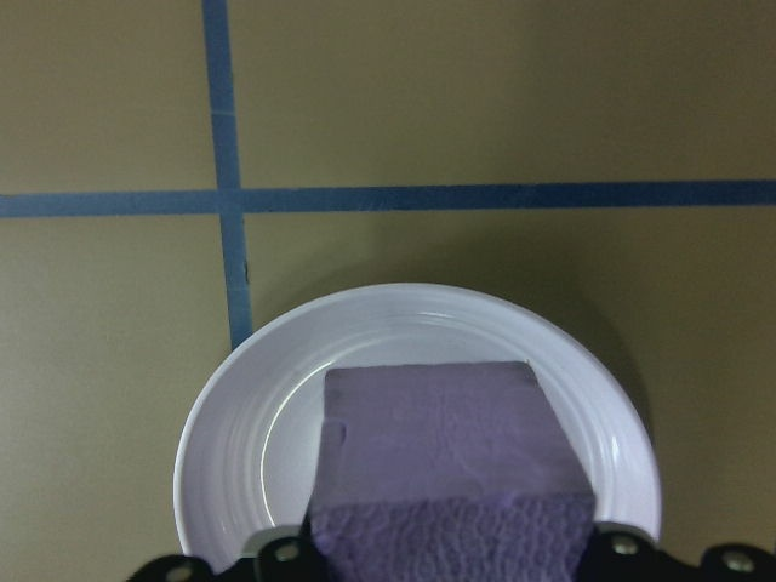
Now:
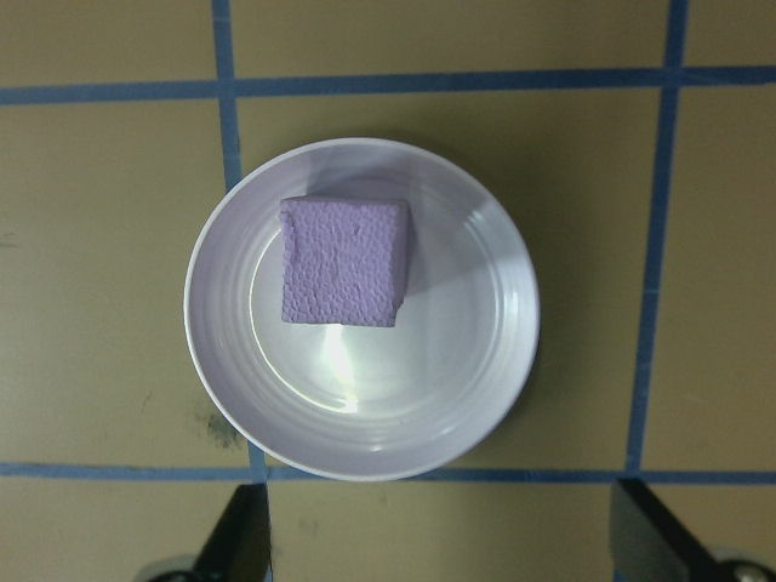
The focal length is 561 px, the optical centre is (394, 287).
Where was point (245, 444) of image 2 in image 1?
out of view
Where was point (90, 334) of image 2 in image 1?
[56, 501]
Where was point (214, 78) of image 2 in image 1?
[213, 187]
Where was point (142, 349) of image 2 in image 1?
[123, 521]
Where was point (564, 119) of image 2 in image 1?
[687, 245]
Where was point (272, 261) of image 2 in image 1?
[291, 423]
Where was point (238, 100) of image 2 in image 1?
[245, 216]
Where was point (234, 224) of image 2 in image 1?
[241, 386]
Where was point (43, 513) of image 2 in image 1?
out of view
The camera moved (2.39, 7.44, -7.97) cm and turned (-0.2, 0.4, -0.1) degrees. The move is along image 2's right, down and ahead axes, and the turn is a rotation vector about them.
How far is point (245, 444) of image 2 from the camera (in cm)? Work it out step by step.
Same point in image 1: out of view, so can't triangulate
Estimated depth ≈ 36.5 cm
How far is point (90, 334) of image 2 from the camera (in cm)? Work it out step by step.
Same point in image 1: (56, 501)
Lens distortion: small
Without the rotation = (56, 501) rotated by (0.2, -0.4, 0.1) degrees = (51, 499)
Disparity in y = 499 - 334 = 165 px
Pixels from centre = 499 - 287 = 212 px
Depth = (focal length × move down - pixels from centre × move ahead) / disparity = (561 × 7.44 - 212 × (-7.97)) / 165 = (4173.84 - (-1689.64)) / 165 = 5863.48 / 165 = 35.5 cm
